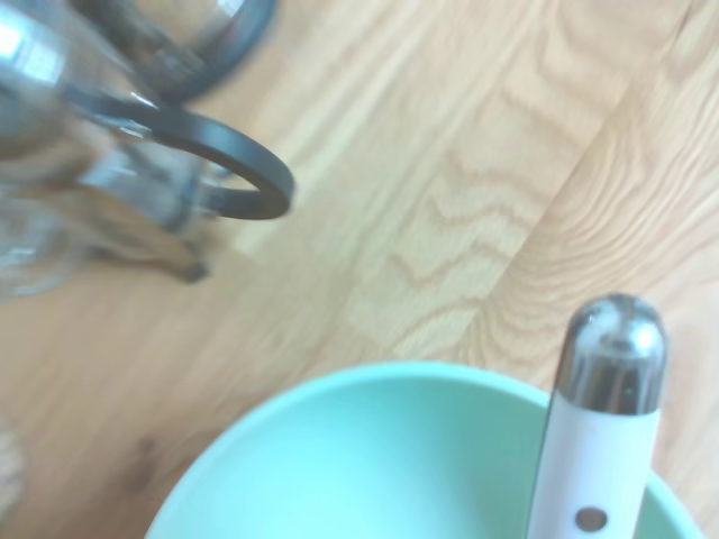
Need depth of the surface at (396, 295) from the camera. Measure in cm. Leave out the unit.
31.5
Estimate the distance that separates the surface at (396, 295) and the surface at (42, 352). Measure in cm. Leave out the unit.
17.8
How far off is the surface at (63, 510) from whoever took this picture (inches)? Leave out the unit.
12.4
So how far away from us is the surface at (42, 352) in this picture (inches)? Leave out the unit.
13.2
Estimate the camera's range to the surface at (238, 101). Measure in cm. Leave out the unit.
35.4
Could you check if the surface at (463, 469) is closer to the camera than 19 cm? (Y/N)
N.
